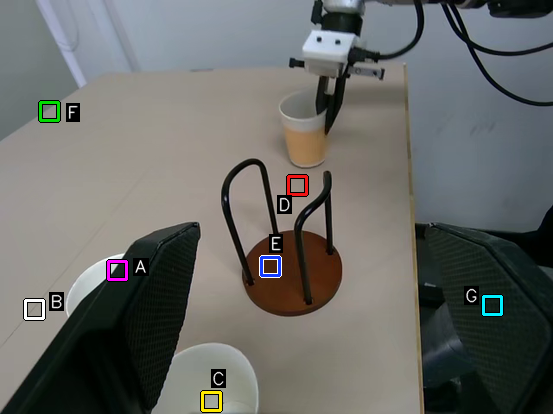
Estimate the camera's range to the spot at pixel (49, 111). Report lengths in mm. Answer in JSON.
{"result_mm": 797}
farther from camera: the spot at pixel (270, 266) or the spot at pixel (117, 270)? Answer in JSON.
{"result": "spot at pixel (270, 266)"}
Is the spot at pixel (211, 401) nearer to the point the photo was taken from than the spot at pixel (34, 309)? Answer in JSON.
{"result": true}
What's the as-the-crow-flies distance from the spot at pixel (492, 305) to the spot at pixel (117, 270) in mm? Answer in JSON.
{"result_mm": 80}
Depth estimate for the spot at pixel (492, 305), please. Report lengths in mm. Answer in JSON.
{"result_mm": 72}
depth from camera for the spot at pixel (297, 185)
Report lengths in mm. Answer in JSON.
{"result_mm": 457}
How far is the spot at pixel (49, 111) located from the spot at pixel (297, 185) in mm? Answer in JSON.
{"result_mm": 689}
